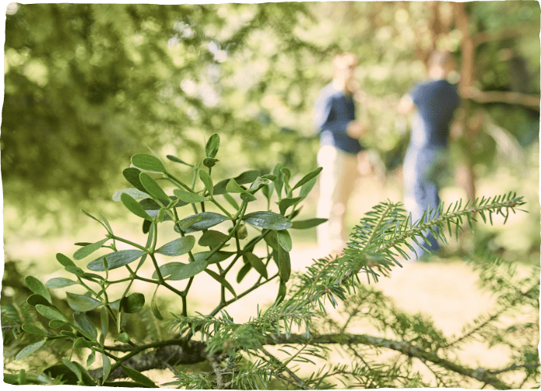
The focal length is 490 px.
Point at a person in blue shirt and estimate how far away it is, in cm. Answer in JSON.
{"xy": [427, 141], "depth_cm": 424.0}
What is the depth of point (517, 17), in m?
3.862
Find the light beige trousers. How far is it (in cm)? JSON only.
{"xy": [334, 196], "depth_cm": 417.7}
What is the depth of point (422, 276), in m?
3.667
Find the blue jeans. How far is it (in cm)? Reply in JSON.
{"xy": [423, 188], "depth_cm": 416.0}
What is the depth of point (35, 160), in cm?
272.2
